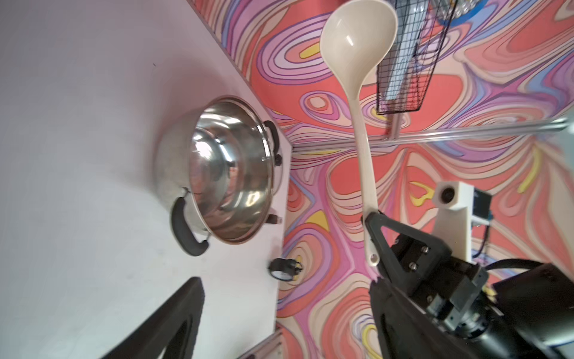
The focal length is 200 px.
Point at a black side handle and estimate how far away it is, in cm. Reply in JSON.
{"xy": [190, 244], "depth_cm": 26.7}
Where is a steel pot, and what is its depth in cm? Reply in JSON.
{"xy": [216, 156], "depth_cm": 47.9}
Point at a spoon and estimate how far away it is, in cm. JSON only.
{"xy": [359, 30], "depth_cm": 24.5}
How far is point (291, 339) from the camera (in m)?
0.755
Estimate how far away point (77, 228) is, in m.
0.253
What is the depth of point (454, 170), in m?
0.718
